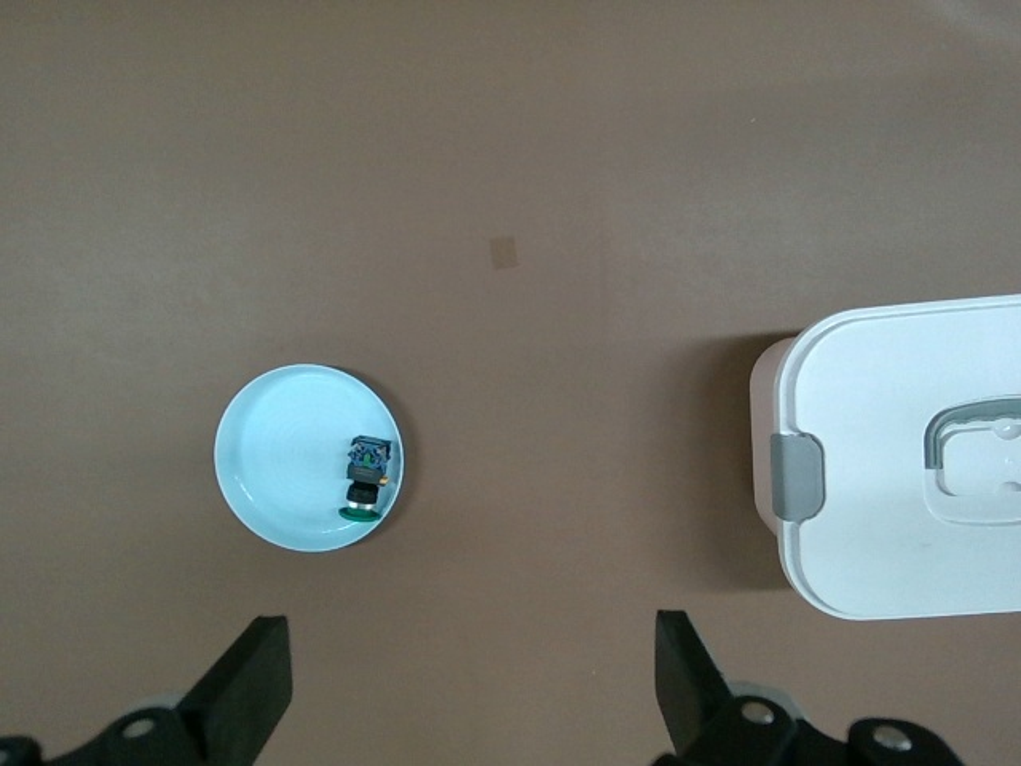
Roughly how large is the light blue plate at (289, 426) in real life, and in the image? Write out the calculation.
Real size: about 18.5 cm
Opposite edges: (214, 458), (402, 458)
Size in the image = 402 - 214 = 188 px
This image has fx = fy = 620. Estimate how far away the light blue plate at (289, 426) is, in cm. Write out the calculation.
Depth = focal length * real size / size in the image = 620 * 18.5 / 188 = 61.0 cm
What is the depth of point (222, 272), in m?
0.598
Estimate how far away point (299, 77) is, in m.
0.578
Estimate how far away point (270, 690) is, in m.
0.138
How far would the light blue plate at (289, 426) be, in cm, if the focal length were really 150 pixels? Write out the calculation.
Depth = focal length * real size / size in the image = 150 * 18.5 / 188 = 14.8 cm
